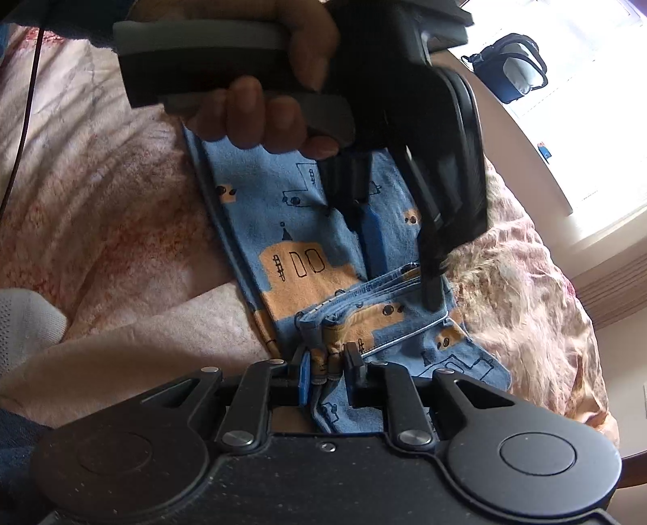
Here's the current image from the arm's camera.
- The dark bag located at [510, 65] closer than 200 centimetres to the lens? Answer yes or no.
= yes
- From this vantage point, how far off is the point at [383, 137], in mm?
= 129
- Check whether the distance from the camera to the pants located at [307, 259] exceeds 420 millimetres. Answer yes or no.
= no
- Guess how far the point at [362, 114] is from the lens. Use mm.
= 124
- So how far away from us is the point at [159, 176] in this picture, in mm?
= 151
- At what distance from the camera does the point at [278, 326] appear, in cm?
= 16.3
